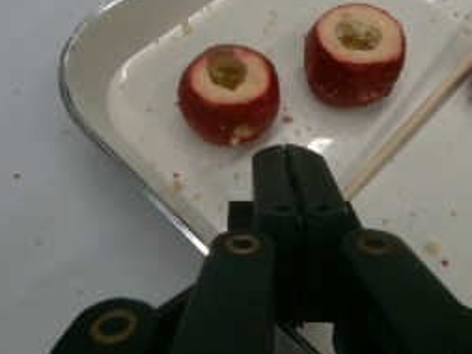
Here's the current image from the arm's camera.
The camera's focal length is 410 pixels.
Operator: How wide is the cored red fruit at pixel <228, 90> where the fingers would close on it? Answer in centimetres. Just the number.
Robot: 2.8
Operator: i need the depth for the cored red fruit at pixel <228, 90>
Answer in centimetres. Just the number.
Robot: 10.9
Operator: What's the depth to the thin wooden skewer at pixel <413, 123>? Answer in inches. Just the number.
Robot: 5.0
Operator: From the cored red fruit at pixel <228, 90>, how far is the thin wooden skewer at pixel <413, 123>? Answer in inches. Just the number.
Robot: 2.4
